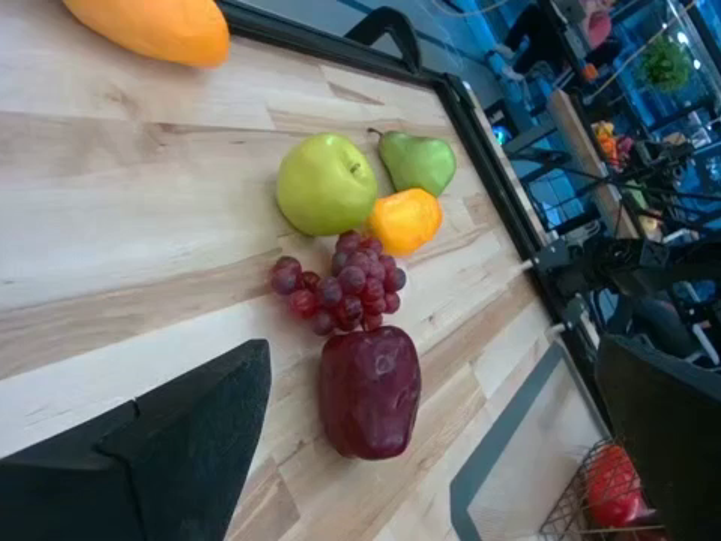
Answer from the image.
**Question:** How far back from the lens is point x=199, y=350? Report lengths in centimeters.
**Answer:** about 28 cm

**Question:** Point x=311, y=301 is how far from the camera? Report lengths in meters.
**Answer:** about 0.33 m

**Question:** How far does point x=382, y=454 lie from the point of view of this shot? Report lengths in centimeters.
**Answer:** about 30 cm

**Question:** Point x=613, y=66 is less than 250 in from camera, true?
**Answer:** yes

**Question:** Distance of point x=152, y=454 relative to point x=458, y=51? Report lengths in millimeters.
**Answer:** about 4249 mm

